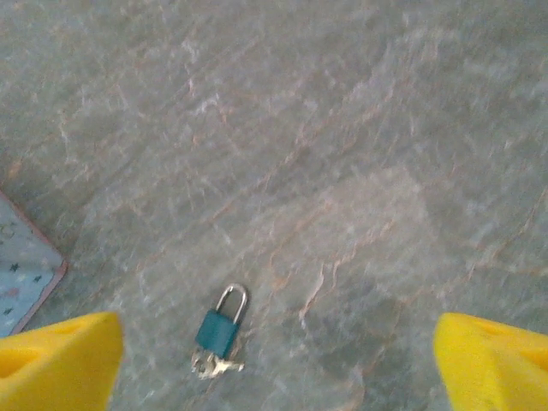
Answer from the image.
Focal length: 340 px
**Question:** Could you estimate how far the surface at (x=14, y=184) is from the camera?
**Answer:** 12.6 inches

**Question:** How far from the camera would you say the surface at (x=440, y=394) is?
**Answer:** 7.9 inches

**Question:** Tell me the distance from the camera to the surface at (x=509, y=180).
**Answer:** 8.8 inches

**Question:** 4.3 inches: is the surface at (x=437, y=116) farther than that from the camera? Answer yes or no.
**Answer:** Yes

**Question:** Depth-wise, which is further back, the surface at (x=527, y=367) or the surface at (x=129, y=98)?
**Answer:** The surface at (x=129, y=98)

